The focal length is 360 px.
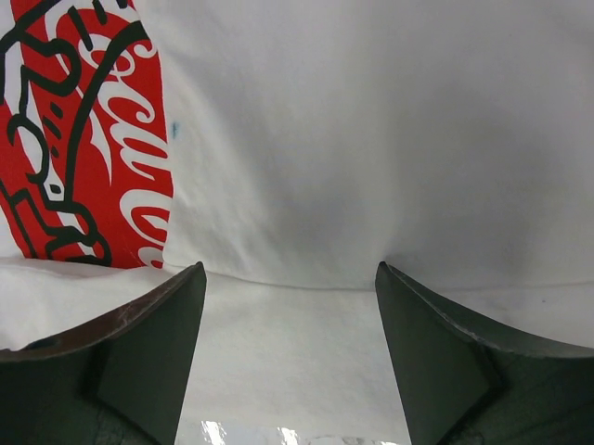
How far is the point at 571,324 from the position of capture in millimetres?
129

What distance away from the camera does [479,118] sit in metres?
0.122

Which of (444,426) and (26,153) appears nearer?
(444,426)

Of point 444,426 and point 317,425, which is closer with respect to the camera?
point 444,426

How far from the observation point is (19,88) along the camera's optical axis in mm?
213

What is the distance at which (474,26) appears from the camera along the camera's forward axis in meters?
0.116

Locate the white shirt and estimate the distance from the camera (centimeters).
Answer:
[371,139], 13.9 centimeters

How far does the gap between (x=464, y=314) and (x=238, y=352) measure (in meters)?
0.143

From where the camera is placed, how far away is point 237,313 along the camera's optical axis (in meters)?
0.194

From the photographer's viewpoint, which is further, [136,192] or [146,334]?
[136,192]

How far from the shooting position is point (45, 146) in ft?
0.717

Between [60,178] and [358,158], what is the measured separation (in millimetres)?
186

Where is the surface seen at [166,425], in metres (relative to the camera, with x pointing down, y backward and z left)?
(0.059, -0.104, 0.037)

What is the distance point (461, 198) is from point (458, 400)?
0.077 m

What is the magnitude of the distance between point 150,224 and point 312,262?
0.314ft

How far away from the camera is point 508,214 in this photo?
0.417 feet

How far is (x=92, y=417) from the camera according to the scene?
67 millimetres

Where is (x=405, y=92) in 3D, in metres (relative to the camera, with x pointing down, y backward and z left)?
(-0.047, -0.130, -0.039)
